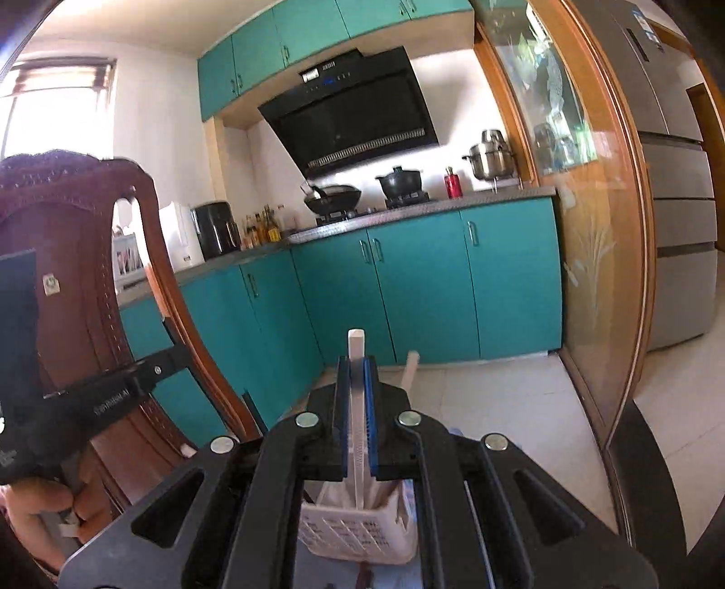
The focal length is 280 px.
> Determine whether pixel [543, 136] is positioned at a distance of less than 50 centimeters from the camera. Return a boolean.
false
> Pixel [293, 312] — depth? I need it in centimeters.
About 135.6 centimeters from the camera.
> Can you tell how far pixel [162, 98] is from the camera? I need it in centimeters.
I'd estimate 107.5 centimeters.
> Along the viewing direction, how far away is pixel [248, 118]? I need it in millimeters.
Depth: 1654 millimeters.
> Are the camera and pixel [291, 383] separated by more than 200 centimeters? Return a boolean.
false
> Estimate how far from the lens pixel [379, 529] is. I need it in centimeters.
Estimated at 17.3 centimeters.
